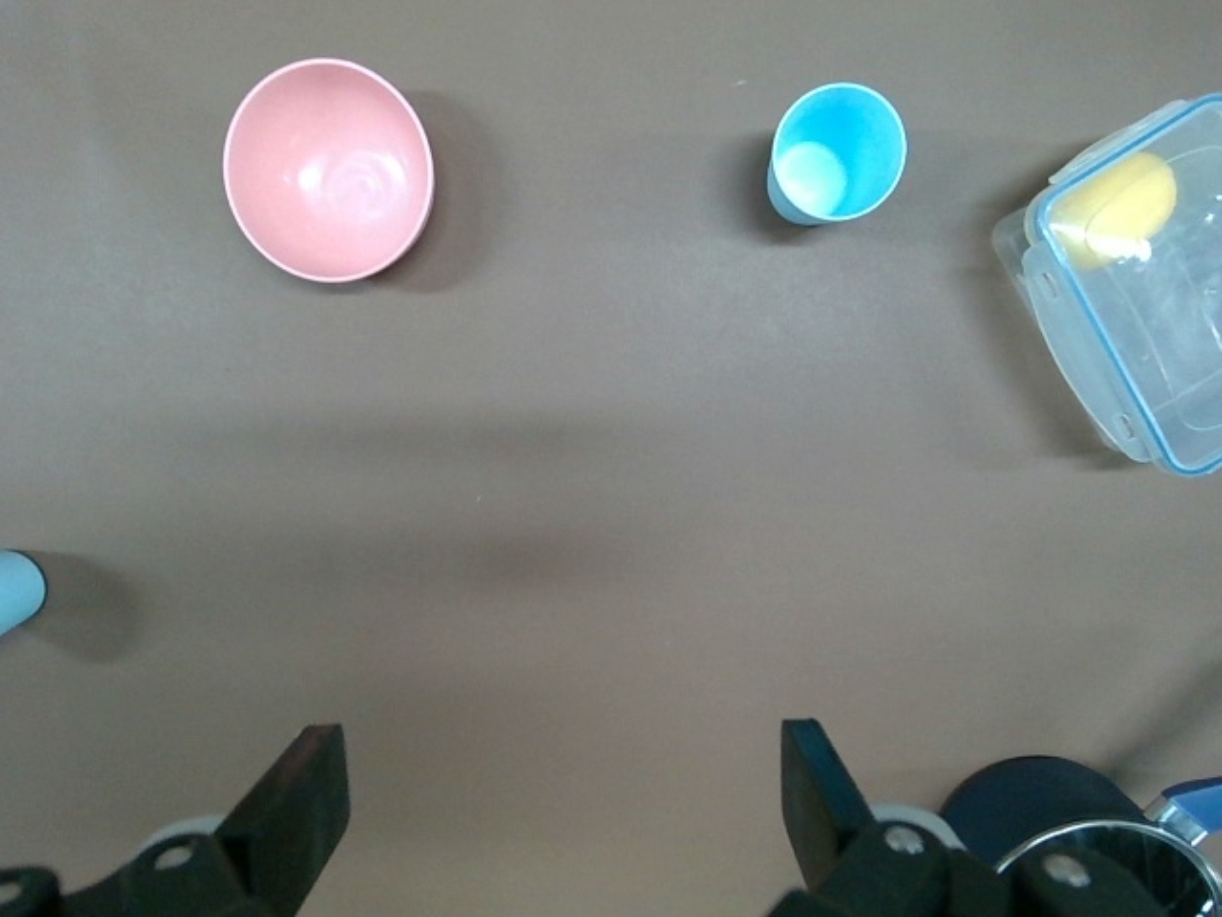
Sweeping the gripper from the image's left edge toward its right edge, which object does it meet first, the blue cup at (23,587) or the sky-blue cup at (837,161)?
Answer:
The blue cup
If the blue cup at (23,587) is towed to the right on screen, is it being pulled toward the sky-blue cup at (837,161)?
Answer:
Yes
